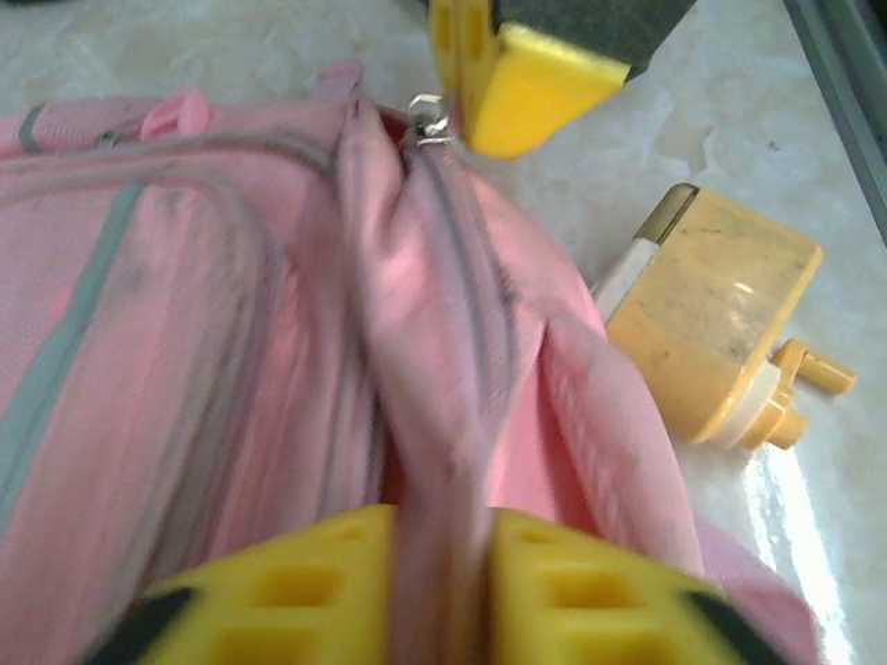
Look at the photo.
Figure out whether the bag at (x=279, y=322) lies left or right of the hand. It's left for the bag.
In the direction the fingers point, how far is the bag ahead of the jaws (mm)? About 54mm.
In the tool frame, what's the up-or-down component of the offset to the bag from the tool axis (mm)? A correction of 16mm up.
